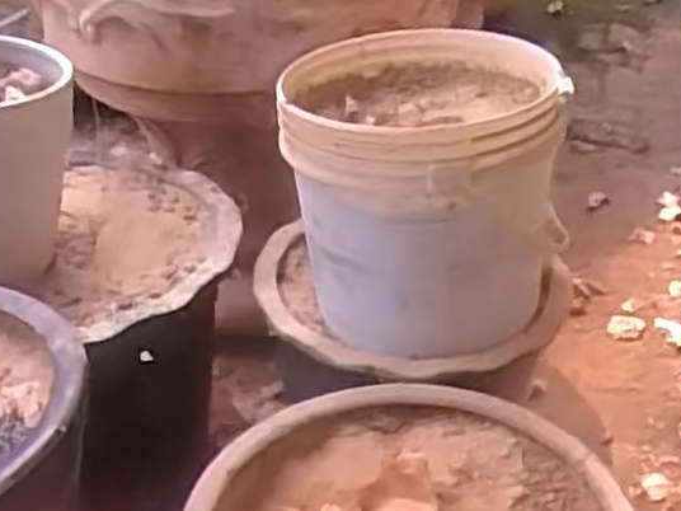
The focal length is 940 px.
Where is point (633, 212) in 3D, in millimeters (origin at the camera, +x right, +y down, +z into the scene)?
(556, -81, 1769)

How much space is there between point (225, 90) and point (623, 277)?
823 mm

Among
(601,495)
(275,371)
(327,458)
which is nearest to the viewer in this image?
(601,495)

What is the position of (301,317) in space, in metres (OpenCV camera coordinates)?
(-0.037, 0.060, 0.908)

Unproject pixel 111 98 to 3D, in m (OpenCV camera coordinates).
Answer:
(-0.282, -0.193, 1.161)

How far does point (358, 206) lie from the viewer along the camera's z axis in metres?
0.786

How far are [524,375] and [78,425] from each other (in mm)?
418

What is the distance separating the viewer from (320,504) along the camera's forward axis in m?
0.766

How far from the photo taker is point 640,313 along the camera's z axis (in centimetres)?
148.0

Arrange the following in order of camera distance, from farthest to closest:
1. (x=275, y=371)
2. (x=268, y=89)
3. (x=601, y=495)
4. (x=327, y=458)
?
(x=275, y=371) > (x=268, y=89) > (x=327, y=458) > (x=601, y=495)

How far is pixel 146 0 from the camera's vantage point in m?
1.017

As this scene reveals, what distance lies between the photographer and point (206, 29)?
3.366ft

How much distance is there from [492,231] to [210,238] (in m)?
0.317

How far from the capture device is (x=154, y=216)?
102.1 centimetres

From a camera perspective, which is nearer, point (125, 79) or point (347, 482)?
point (347, 482)

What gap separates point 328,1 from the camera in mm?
1025

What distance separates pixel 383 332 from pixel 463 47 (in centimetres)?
29.4

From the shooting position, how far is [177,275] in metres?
0.908

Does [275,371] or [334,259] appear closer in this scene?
[334,259]

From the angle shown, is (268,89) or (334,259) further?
(268,89)

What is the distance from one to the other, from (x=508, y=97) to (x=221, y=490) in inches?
17.97

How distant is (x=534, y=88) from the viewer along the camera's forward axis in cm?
87.8

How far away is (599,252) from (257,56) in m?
0.855
